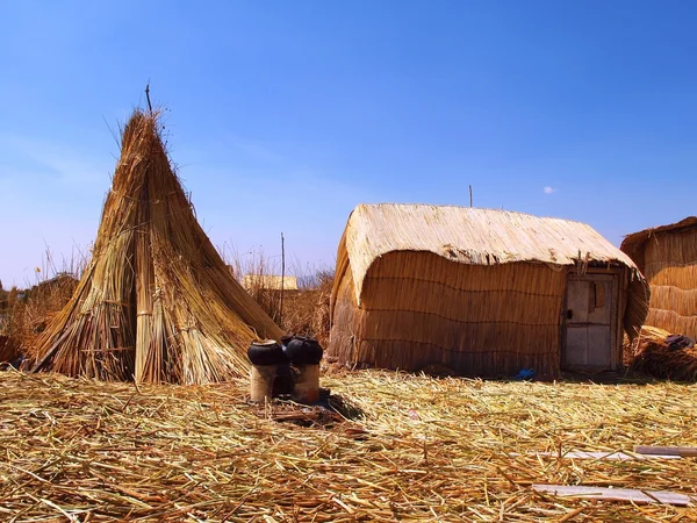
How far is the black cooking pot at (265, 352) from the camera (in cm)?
433.6
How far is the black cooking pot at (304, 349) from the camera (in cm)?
435.9
